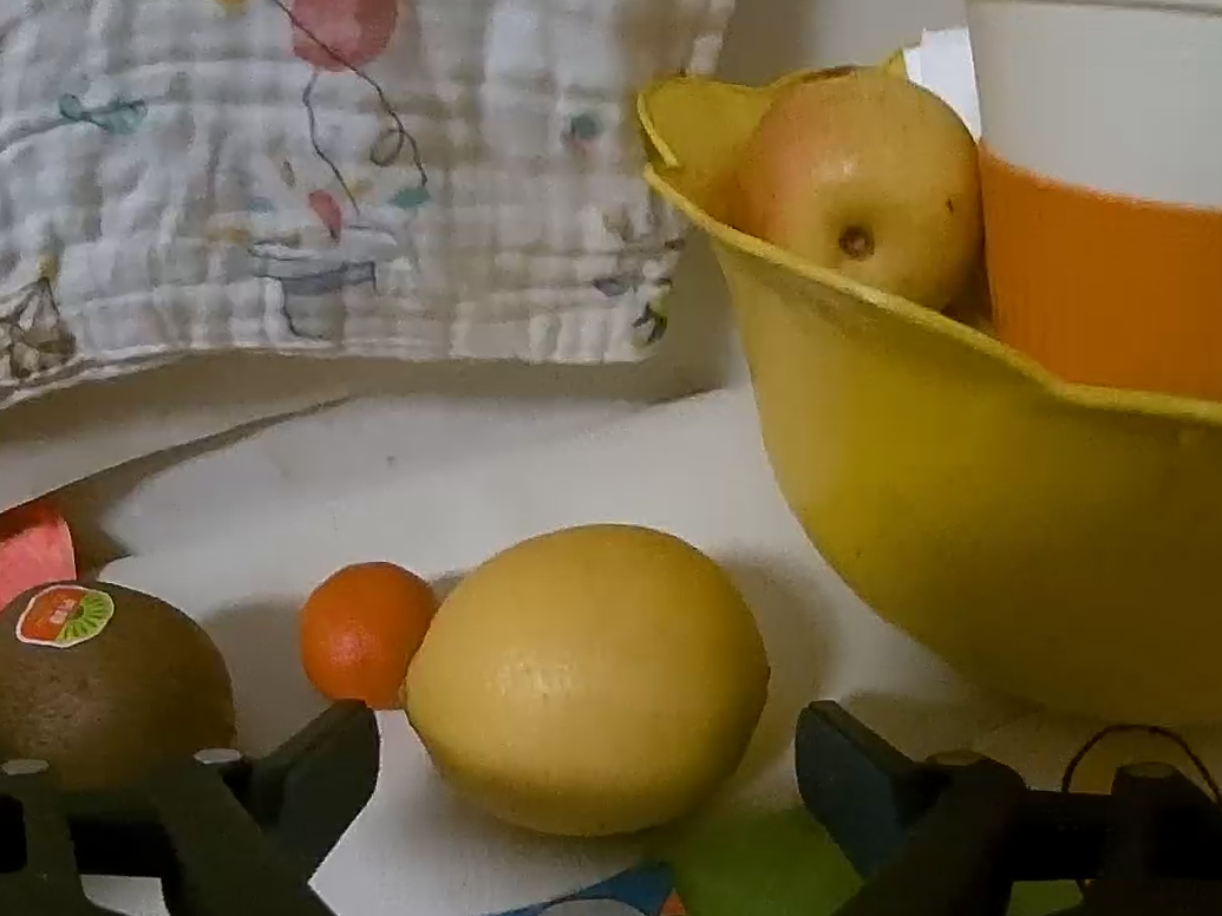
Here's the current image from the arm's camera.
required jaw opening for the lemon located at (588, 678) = 6 centimeters
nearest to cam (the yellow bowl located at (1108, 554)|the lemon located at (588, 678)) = the yellow bowl
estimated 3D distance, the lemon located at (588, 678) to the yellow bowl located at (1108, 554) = 8 centimeters
